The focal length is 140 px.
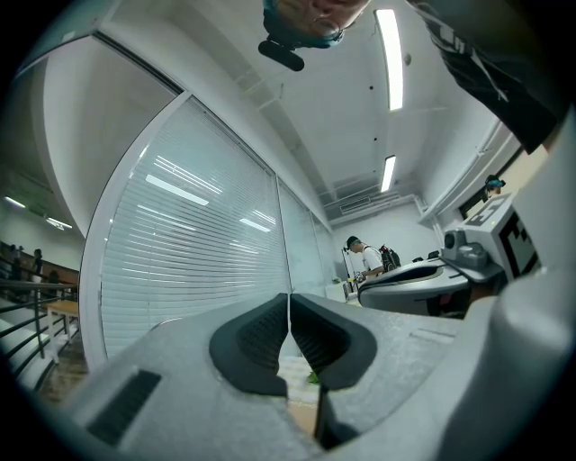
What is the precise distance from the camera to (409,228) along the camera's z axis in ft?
10.602

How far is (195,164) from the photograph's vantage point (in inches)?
22.53

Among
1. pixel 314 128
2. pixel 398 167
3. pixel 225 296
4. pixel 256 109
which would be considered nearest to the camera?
pixel 225 296

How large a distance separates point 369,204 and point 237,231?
12.721 feet

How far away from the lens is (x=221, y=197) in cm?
69.1

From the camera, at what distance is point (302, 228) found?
5.751ft

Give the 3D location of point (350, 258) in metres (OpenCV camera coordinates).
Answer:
(1.803, 0.882, 3.727)

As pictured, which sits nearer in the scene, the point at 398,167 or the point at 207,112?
the point at 207,112

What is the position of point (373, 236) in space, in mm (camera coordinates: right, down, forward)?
(2541, 227, 3675)

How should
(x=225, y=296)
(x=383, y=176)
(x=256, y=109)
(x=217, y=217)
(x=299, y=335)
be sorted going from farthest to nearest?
(x=383, y=176), (x=256, y=109), (x=217, y=217), (x=225, y=296), (x=299, y=335)

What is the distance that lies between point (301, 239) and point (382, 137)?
254.7 centimetres

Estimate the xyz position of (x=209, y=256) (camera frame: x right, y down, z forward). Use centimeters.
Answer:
(-34.0, 11.7, 52.7)

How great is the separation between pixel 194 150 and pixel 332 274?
2725 mm

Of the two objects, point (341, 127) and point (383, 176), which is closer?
point (341, 127)

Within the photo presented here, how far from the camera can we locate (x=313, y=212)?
2.528 m

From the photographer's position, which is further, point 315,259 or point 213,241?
point 315,259

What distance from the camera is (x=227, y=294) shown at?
538 mm

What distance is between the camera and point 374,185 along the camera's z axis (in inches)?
135.15

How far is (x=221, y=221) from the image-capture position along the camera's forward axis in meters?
0.646

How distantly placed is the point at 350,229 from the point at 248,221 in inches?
153.00

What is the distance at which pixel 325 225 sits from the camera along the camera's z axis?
10.935 feet

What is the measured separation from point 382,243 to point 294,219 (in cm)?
333.7

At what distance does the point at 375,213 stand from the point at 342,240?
135.7 centimetres
